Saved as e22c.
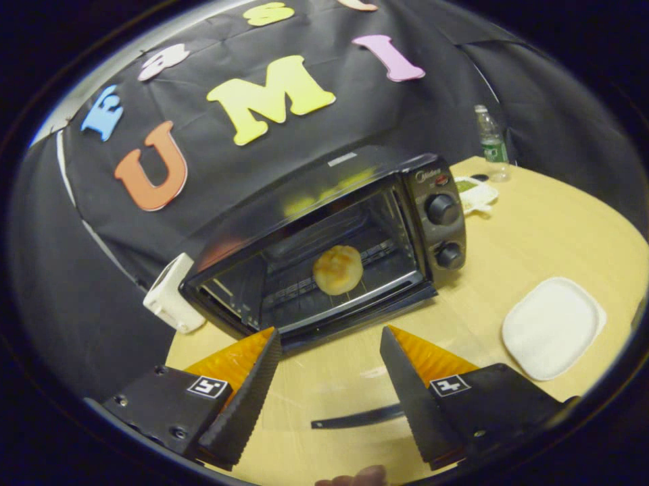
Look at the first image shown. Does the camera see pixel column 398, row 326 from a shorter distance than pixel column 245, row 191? Yep
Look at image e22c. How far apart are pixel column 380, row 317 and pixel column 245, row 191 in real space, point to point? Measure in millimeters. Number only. 571
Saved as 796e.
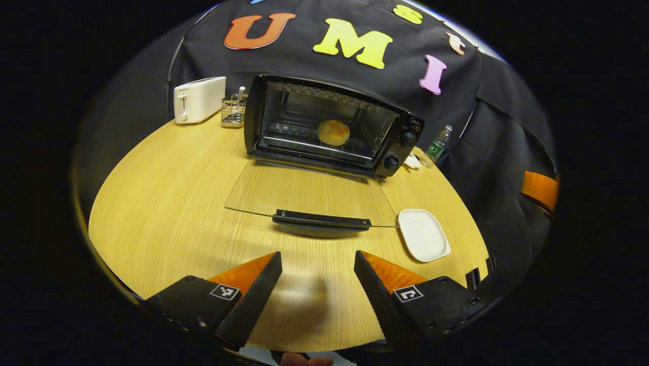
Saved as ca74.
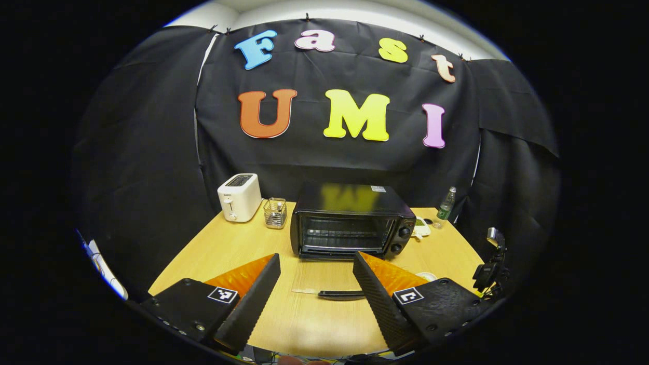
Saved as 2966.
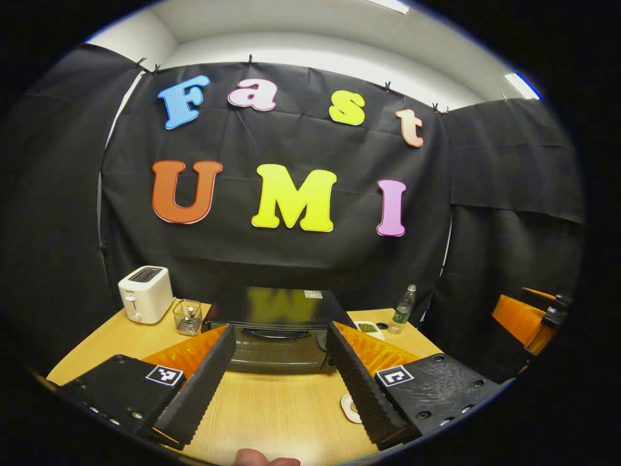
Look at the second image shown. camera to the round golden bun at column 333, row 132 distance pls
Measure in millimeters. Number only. 291
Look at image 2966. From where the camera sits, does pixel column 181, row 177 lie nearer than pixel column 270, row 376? Nope
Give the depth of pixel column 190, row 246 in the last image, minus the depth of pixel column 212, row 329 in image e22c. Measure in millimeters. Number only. 261
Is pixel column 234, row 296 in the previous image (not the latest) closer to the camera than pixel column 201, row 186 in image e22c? Yep
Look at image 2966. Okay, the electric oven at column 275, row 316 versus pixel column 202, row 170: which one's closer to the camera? electric oven at column 275, row 316
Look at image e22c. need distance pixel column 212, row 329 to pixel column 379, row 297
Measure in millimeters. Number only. 418
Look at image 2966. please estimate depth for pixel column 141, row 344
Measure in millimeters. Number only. 327
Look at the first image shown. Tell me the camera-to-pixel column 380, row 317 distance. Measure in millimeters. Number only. 279
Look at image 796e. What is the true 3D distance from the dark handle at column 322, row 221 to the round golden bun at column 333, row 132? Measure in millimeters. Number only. 191
